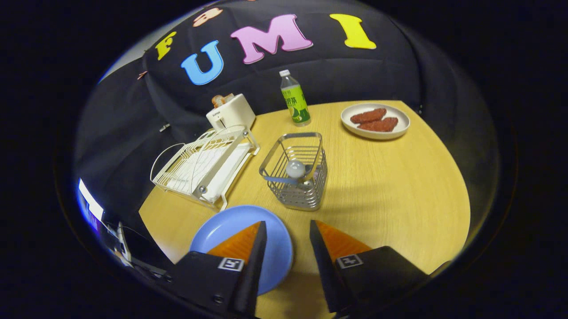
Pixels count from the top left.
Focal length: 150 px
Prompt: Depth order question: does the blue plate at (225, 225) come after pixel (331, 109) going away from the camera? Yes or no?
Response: no

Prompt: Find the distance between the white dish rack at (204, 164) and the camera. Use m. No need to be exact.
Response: 0.47 m

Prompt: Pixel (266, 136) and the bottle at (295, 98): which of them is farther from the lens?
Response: pixel (266, 136)

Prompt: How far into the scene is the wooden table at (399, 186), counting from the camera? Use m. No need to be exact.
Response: 0.19 m

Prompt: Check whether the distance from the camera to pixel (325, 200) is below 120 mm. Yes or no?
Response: no

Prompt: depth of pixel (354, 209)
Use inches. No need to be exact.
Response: 8 in

